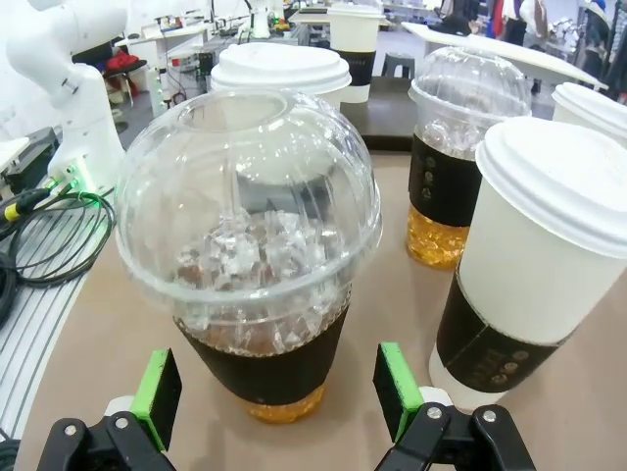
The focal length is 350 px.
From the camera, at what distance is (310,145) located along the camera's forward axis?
93mm

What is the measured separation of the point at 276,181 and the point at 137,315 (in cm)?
22.3

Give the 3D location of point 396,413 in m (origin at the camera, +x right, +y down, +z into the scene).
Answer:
(0.026, 0.053, 0.100)

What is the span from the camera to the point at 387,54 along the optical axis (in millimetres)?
2971

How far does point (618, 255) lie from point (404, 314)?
18.2 centimetres

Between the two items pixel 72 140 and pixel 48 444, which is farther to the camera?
pixel 72 140

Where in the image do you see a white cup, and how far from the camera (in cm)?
(545,265), 10.9 cm

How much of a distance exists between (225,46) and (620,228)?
2.308 m

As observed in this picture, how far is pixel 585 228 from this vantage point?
9.0 cm

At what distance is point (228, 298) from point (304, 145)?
44 mm

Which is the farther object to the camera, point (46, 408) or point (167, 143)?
point (46, 408)

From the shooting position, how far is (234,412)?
201 mm

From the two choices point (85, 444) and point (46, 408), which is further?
point (46, 408)

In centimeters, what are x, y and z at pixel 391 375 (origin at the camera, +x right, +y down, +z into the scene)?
(2.5, 4.3, 10.9)

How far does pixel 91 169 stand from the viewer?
1.924ft

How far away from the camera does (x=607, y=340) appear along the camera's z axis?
0.226 metres

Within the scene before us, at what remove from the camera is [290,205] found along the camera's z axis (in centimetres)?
8.8

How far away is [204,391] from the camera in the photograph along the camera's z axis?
211mm
